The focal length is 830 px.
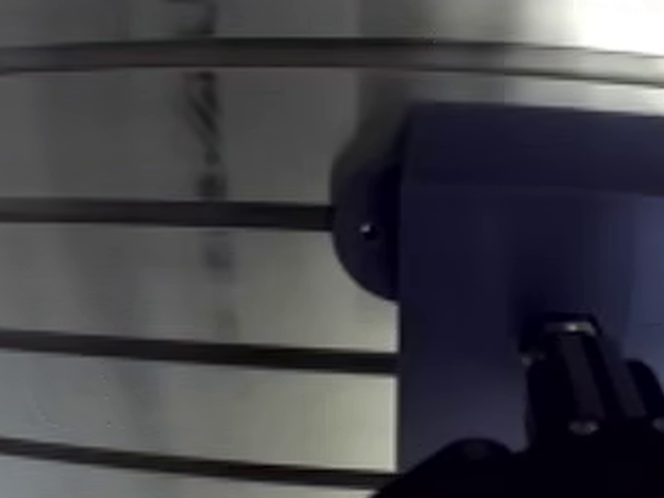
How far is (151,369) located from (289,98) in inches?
4.27

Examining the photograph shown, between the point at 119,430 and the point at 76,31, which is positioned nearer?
the point at 76,31

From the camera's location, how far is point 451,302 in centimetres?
17.9

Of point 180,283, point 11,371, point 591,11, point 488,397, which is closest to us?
point 488,397

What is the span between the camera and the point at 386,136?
23.6 centimetres

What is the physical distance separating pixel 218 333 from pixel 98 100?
8.5 cm

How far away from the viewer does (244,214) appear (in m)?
0.257

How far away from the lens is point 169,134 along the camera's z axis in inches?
9.60

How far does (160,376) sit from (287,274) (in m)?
0.062

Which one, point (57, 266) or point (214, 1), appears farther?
point (57, 266)

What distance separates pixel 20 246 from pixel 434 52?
0.490 feet

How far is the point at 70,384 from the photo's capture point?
11.35 inches

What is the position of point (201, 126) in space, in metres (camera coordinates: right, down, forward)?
(-0.039, -0.036, 0.241)

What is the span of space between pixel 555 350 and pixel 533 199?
0.104ft

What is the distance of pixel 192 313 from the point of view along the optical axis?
0.880 ft

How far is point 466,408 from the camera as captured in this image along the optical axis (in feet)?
0.619

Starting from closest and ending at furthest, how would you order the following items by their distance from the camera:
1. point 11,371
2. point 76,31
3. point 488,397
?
point 488,397, point 76,31, point 11,371

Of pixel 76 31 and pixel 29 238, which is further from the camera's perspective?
pixel 29 238

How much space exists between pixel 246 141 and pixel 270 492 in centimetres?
13.3

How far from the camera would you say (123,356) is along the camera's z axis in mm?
281

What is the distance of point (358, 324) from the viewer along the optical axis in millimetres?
262

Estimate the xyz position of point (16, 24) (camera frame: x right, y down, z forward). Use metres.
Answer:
(-0.098, -0.069, 0.235)

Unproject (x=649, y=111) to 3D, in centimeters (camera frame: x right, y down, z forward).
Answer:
(9.0, -4.0, 22.1)
